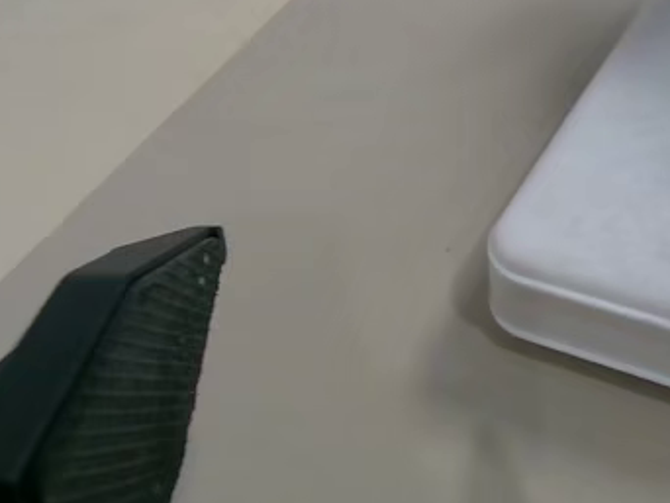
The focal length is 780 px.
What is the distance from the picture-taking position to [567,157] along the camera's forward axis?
22.4cm

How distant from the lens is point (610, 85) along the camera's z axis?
9.71 inches

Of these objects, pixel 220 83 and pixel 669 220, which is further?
pixel 220 83

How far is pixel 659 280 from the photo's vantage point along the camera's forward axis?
0.601 ft

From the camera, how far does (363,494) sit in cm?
19.4

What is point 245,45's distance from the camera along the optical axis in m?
0.40

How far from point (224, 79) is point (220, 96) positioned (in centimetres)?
1.7

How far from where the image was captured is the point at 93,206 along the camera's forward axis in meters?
0.32

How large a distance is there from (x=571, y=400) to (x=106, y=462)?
0.15 meters

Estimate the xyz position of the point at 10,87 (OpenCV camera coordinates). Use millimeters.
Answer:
(-164, -85, 416)

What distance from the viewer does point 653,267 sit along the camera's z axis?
0.613ft

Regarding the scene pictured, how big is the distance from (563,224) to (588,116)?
0.171 feet

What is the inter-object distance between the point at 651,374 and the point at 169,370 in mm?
144

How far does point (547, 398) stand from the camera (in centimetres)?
20.1

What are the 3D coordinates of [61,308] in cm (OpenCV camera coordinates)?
(-2.5, 0.5, 7.5)

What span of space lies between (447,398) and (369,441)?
0.078 feet

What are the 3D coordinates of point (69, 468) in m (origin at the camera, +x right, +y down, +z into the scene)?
(-0.021, 0.017, 0.065)

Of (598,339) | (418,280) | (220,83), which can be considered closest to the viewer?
(598,339)

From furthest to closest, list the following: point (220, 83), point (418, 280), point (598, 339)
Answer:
point (220, 83)
point (418, 280)
point (598, 339)

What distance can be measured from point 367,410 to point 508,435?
3.9cm

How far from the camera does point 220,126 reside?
344mm

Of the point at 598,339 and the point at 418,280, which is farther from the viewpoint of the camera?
the point at 418,280
